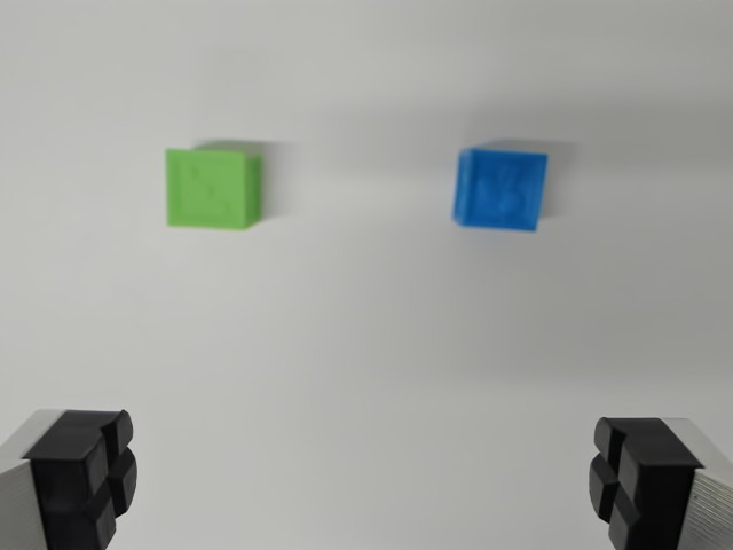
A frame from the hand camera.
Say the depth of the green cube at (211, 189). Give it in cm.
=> Roughly 40.9 centimetres
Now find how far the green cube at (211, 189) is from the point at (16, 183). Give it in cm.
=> Roughly 17.2 centimetres
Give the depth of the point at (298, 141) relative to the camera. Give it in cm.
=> Roughly 45.1 centimetres
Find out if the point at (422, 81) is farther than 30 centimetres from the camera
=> Yes
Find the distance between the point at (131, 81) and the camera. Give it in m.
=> Roughly 0.443 metres
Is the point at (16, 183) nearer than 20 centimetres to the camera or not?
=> No
